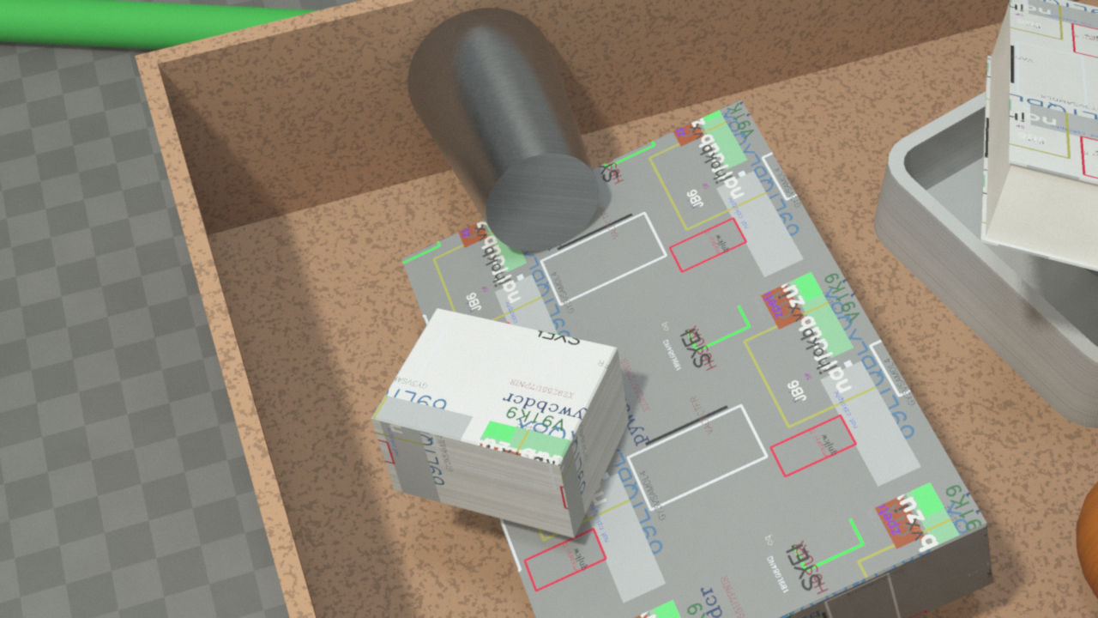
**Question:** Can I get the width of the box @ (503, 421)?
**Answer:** About 8.9 cm.

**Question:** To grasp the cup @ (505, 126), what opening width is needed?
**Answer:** About 5.9 cm.

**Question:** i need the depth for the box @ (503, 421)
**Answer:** About 58.6 cm.

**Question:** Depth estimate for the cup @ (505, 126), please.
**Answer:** About 67.2 cm.

